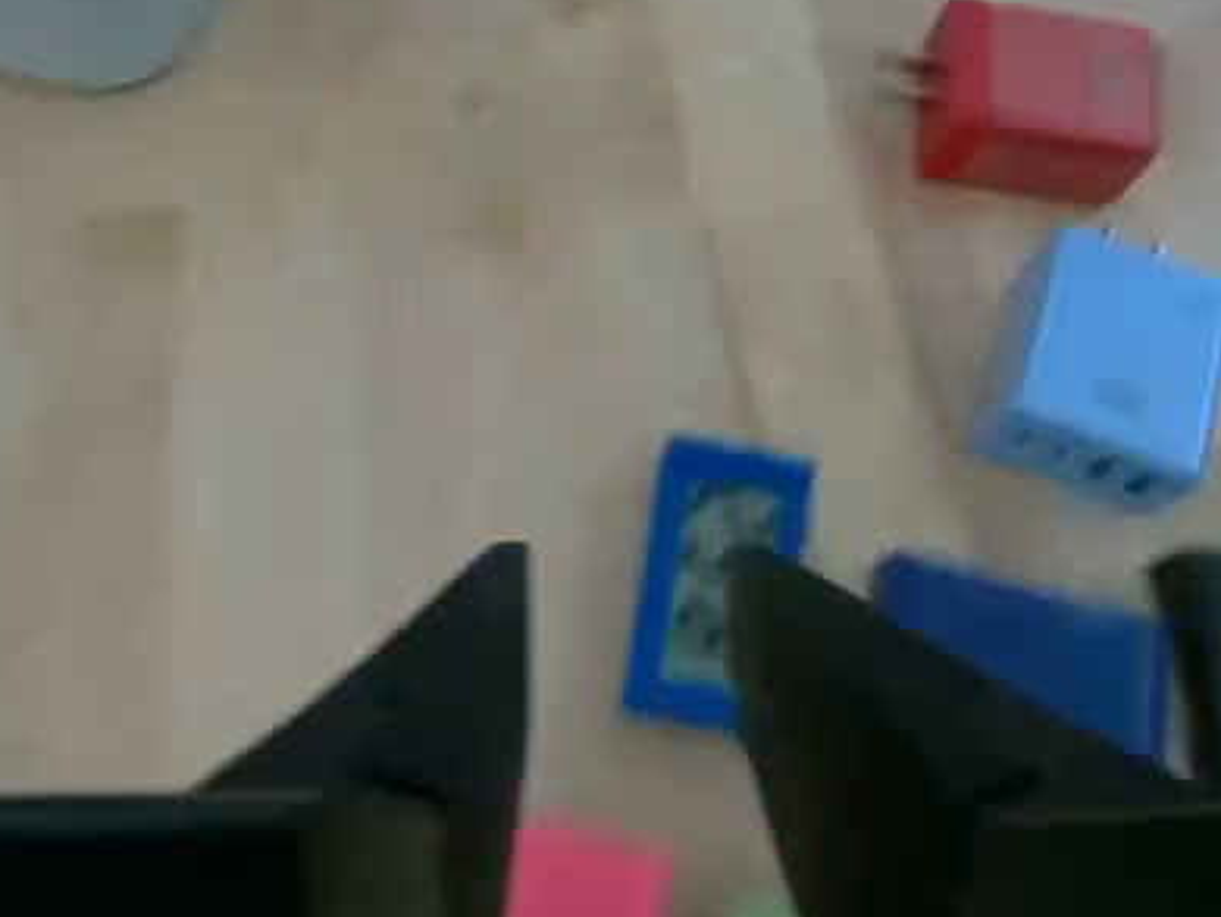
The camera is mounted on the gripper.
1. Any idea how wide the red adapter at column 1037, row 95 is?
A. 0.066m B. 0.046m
A.
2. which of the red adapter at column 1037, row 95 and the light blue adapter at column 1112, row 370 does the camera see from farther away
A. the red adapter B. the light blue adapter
A.
